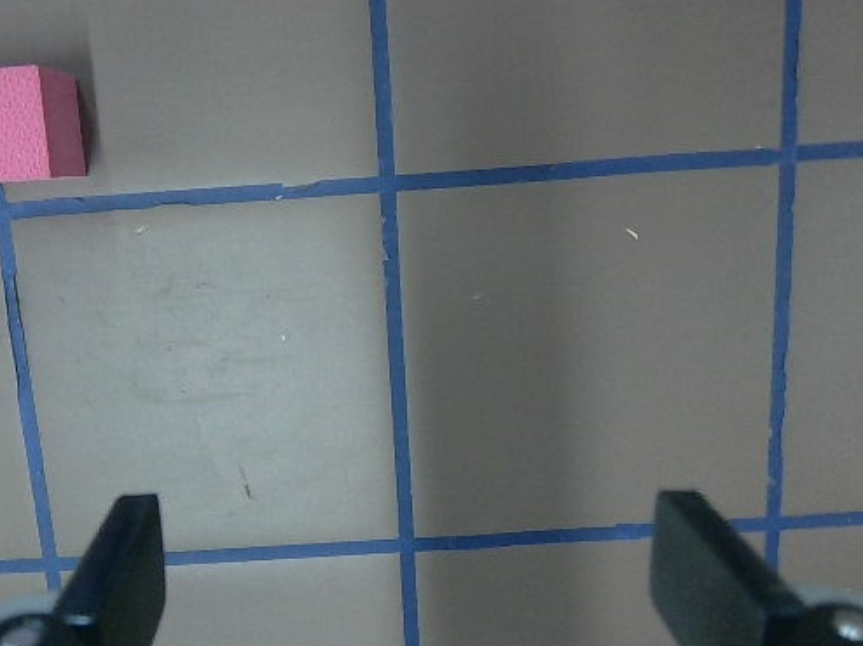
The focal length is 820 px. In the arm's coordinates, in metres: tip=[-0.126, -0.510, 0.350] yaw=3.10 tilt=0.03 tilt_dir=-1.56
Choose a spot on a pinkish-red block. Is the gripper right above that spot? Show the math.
Pinkish-red block: pixel (6, 121)
Spot straight below the gripper: (380, 268)
Offset right in the image ≈ -0.200 m
Offset up in the image ≈ 0.090 m
Image right, in the arm's axes = (cos(yaw), sin(yaw)) = (cos(3.10), sin(3.10)) = (-0.999, 0.042)
Image up, in the arm's axes = (-sin(yaw), cos(yaw)) = (-0.042, -0.999)
Move = offset right * image right + offset up * image up = -0.200 * (-0.999, 0.042) + 0.090 * (-0.042, -0.999) = (0.196, -0.098) m
Target = tip + move = (-0.126, -0.510) + (0.196, -0.098) = (0.070, -0.608) m
Length of the move = sqrt(0.196^2 + (-0.098)^2) = 0.219 m
Lined up (within 0.02 m)? 0.219 >= 0.02, so no
